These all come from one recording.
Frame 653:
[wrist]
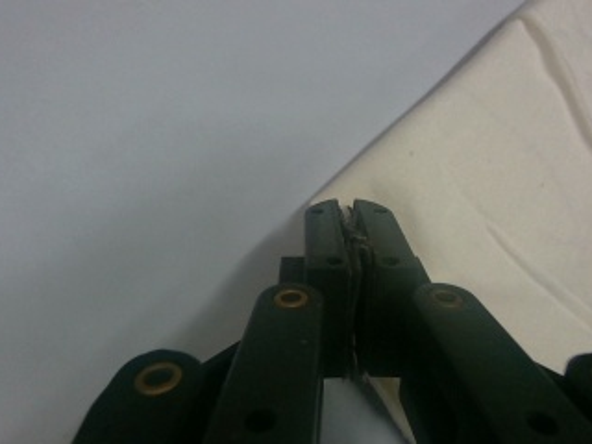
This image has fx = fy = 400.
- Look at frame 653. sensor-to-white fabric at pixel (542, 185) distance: 12.7 centimeters
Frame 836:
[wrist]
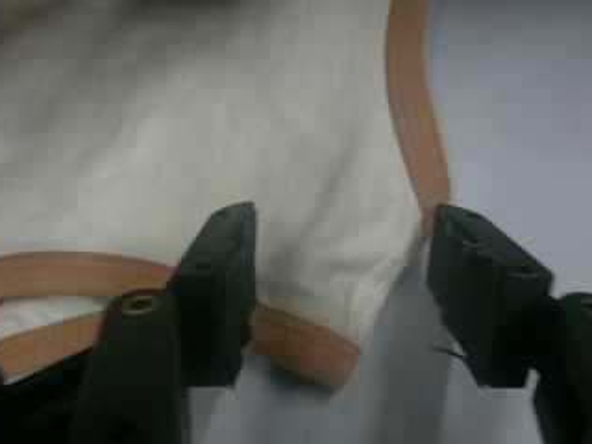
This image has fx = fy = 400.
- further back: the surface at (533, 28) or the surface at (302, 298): The surface at (533, 28)
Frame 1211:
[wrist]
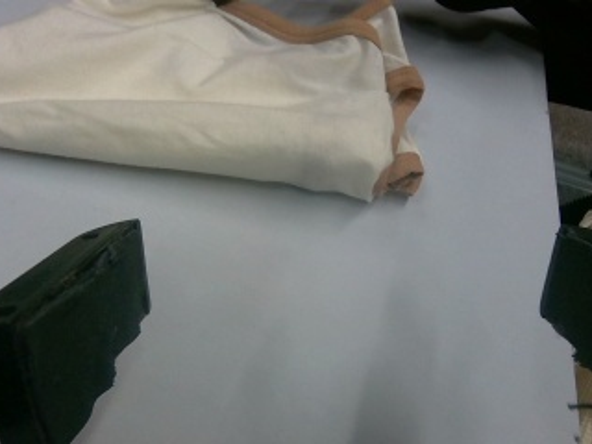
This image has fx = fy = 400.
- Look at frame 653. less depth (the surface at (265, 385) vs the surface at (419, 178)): The surface at (265, 385)
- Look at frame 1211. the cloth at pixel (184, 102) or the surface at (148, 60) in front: The cloth at pixel (184, 102)
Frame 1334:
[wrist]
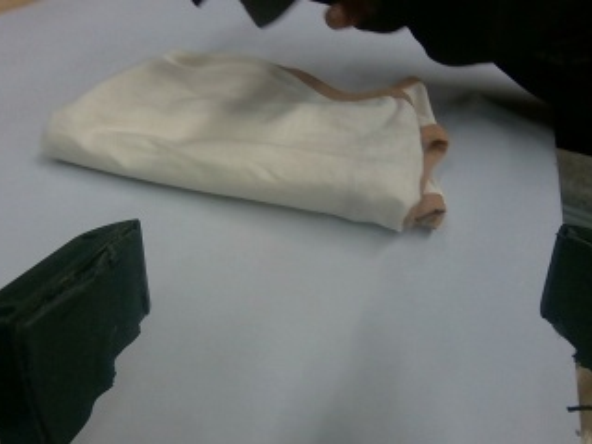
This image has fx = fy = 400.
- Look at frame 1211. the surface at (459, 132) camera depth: 23.3 centimeters
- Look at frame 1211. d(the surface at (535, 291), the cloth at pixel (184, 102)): 17.3 centimeters
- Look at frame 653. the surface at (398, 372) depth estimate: 7.8 centimeters
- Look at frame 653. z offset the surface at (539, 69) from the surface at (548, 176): 2.2 centimeters
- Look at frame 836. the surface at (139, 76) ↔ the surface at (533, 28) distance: 14.6 centimeters
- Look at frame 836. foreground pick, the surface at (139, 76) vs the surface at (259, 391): The surface at (259, 391)
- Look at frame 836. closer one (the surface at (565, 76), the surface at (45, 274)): The surface at (45, 274)
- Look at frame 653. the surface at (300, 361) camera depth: 5.6 centimeters
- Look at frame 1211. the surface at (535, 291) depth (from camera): 16.5 centimeters
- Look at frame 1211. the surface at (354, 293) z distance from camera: 15.5 centimeters
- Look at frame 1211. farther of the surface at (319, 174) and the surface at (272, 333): The surface at (319, 174)
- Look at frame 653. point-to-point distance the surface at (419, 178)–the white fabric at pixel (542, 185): 4.3 centimeters
